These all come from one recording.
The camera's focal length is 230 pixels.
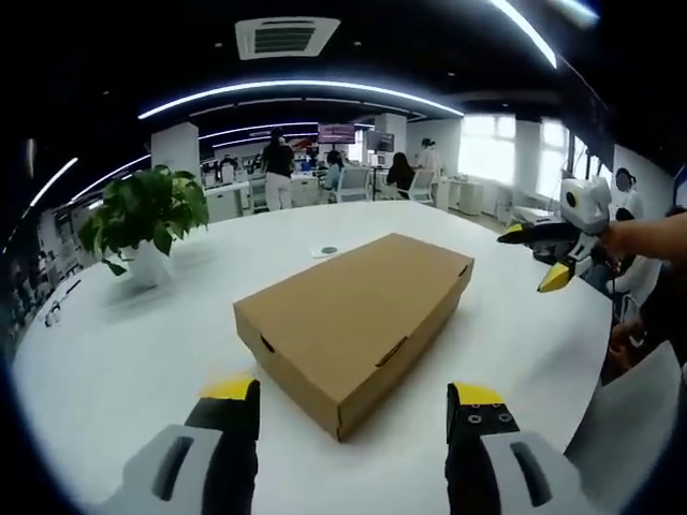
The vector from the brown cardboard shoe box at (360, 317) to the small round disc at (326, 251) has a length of 38 centimeters.
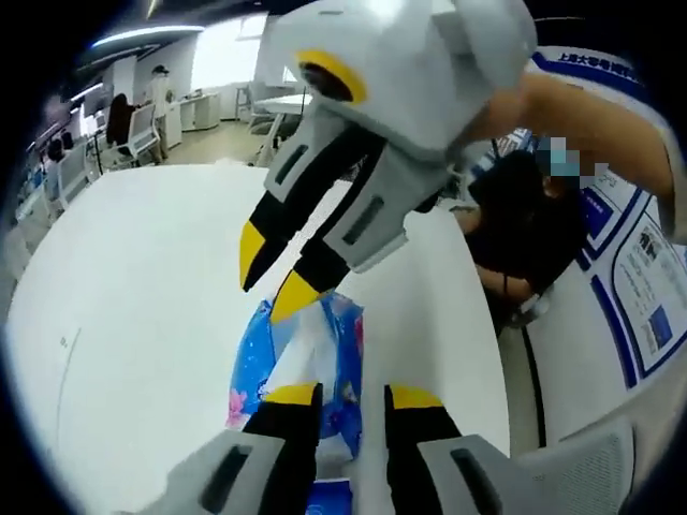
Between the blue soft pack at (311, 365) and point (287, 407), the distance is 6 centimeters.
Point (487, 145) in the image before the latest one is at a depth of 353 centimeters.
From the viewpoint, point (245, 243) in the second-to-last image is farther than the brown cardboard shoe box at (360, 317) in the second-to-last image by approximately 43 centimeters.
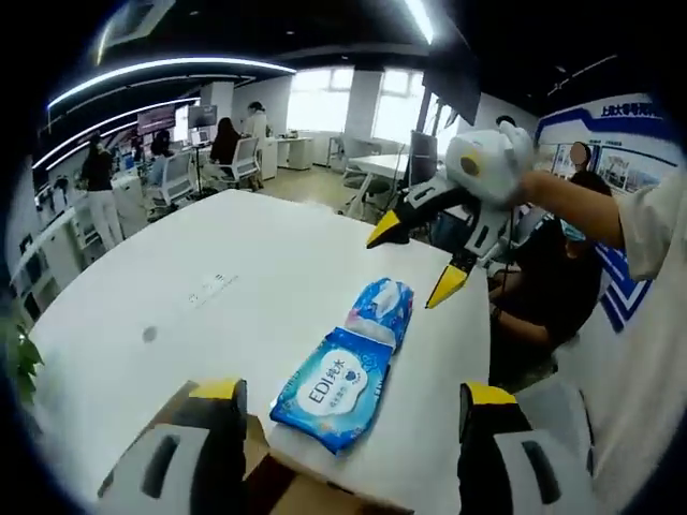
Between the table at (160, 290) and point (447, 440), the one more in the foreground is point (447, 440).
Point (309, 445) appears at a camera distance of 23 centimeters.
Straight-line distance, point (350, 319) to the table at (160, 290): 45 centimeters.
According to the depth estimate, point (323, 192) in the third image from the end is 295 centimeters from the camera.
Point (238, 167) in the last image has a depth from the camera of 223 centimeters.
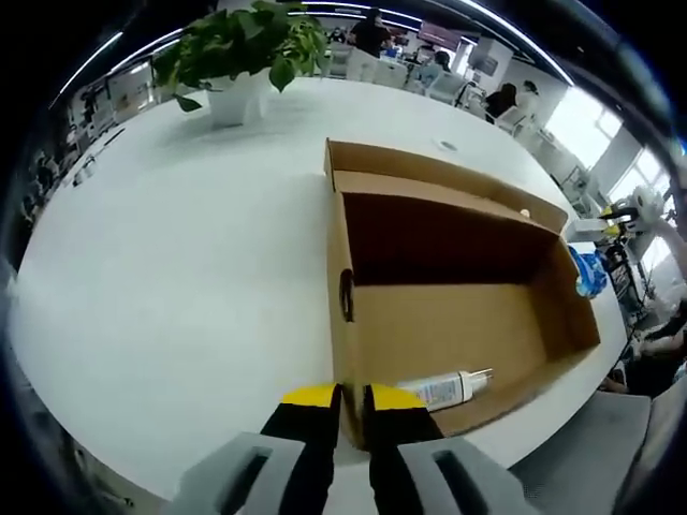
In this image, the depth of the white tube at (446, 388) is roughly 15 centimeters.
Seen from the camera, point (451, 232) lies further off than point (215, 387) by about 4 centimeters.
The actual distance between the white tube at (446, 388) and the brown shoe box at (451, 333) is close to 7 centimeters.
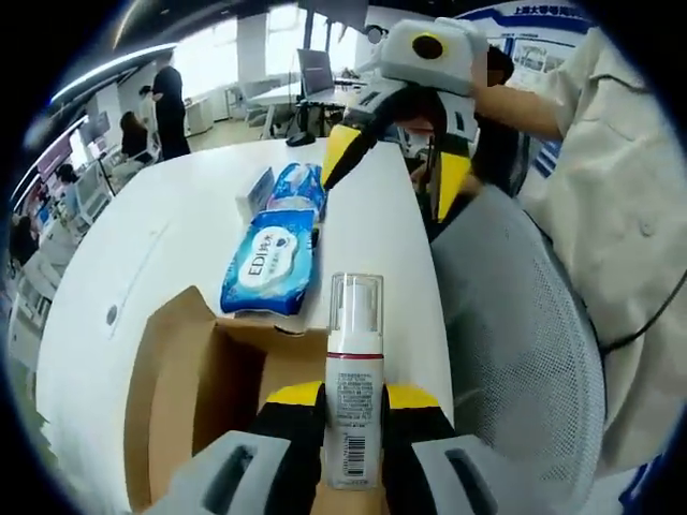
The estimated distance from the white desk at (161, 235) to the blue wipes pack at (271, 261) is 33 centimeters.
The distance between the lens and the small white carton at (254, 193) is 36 centimeters.
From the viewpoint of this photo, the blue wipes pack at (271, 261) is 29 centimeters away.
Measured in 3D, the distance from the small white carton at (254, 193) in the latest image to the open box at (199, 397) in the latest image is 34 centimeters.
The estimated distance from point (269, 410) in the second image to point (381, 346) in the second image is 16 centimeters.
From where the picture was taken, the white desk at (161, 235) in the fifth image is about 36 centimeters away.
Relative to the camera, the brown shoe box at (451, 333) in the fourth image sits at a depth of 21 centimeters.
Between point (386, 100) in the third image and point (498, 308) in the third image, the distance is 421 centimeters.
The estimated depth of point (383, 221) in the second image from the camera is 10 centimeters.
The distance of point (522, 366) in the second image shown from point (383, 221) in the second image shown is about 169 centimeters.
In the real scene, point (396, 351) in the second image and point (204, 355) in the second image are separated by 19 centimeters, point to point.
